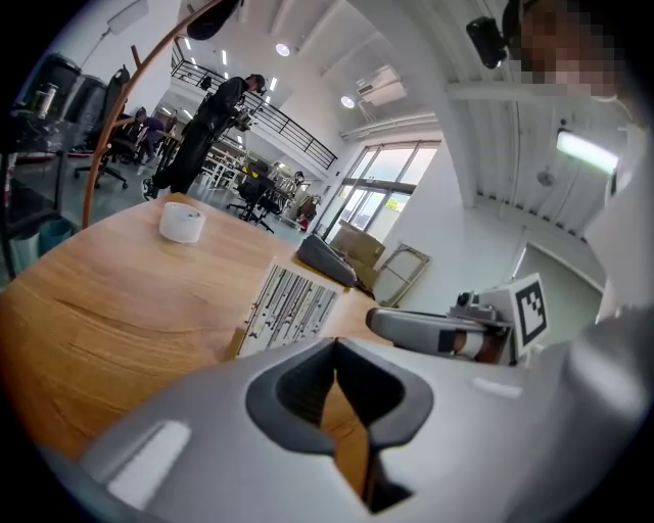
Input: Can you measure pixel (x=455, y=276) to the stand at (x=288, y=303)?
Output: Roughly 2.78 m in a straight line.
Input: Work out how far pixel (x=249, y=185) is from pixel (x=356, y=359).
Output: Best guess: 2.98 m.
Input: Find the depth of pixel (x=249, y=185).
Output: The camera is 2.33 m from pixel (x=249, y=185).
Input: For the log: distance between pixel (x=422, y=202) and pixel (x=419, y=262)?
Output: Best guess: 1.30 m.
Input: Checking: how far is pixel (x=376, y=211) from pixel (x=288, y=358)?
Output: I get 4.21 m.
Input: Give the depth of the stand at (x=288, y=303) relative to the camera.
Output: 0.16 m or so.
